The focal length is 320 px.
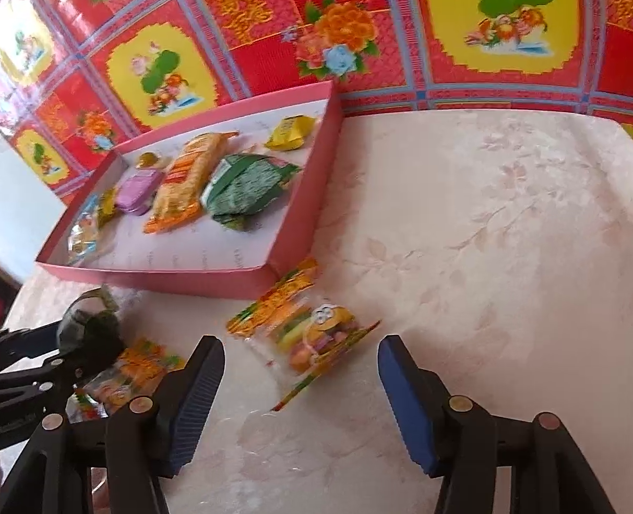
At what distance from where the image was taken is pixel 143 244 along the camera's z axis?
0.721ft

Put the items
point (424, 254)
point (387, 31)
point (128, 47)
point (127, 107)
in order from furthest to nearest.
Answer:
point (127, 107) > point (128, 47) > point (387, 31) > point (424, 254)

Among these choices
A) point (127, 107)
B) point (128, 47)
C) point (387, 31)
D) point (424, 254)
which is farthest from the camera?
point (127, 107)

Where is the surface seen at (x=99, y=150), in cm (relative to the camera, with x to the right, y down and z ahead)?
(-26.8, -13.4, 31.7)

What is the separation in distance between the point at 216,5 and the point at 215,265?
192 millimetres

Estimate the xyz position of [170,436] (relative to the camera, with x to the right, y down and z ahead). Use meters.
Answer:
(-0.034, 0.043, 0.062)

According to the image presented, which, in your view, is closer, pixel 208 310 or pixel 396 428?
pixel 396 428

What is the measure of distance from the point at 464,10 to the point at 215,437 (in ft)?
0.925

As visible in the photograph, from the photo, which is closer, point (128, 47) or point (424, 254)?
point (424, 254)

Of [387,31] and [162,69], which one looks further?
[162,69]

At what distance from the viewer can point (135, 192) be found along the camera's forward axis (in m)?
0.240

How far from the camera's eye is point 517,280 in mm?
120

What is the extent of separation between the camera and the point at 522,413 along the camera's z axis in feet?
0.294

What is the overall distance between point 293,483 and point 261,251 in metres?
0.119

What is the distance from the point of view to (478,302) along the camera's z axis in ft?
0.401

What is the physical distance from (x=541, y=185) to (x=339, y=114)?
15.3 centimetres

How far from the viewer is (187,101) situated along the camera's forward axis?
0.837ft

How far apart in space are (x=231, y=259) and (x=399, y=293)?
9.7 cm

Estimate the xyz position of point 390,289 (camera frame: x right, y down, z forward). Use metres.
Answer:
(0.033, 0.015, 0.141)

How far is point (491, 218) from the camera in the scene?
142 mm

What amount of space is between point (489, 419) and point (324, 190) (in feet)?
0.513

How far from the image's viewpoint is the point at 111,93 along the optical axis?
0.248 m

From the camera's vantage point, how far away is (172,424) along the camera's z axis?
2.57 inches
